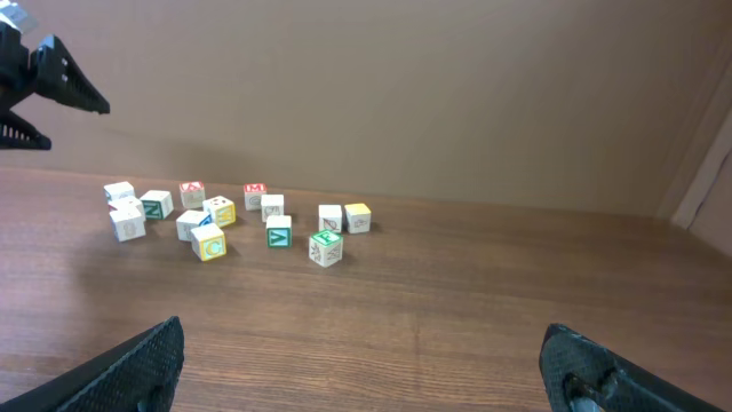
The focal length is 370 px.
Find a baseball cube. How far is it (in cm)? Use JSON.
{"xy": [156, 199], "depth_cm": 50.0}
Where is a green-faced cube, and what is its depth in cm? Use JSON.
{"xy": [278, 222], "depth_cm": 47.0}
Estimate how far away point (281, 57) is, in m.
0.551
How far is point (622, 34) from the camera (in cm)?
52.9
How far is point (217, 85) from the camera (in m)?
0.571
